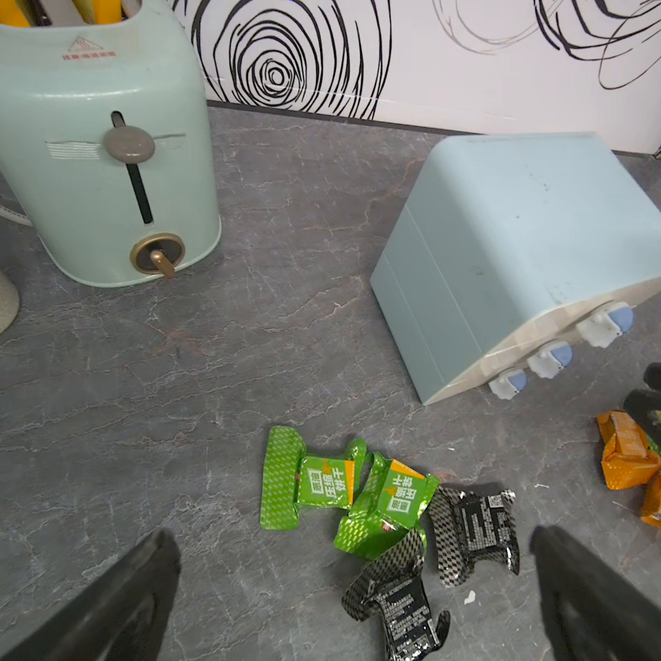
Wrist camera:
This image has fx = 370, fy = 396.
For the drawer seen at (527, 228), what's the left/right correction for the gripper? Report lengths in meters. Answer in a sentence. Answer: The lateral shift required before the jaws line up with the drawer seen at (527, 228) is 0.107 meters to the right.
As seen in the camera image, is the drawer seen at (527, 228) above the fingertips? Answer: Yes.
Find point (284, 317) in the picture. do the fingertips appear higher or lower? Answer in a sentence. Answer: The fingertips are lower in the picture.
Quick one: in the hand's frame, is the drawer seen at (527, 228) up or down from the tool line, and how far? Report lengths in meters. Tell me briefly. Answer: It's 0.039 meters up.
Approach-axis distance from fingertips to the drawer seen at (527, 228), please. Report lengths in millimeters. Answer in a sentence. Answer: The remaining forward travel before the fingers are even with the drawer seen at (527, 228) is 169 millimeters.
